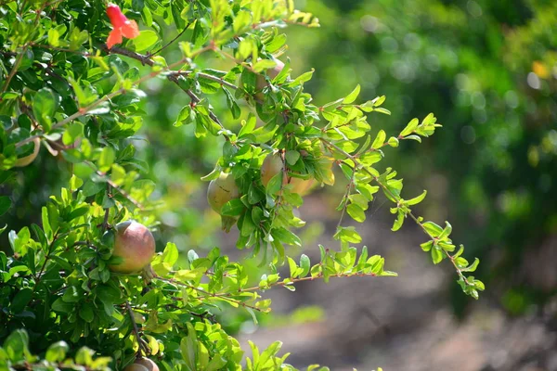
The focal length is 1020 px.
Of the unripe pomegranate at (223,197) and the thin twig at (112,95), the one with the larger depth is the unripe pomegranate.
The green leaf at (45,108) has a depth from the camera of 1.12 metres.
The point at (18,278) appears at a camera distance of 1.33 metres.
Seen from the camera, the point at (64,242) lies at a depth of 1.33 metres.
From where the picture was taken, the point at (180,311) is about 1.35 metres away.
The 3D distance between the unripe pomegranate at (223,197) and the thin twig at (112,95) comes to 0.24 metres.
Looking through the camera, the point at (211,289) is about 1.35 metres away.
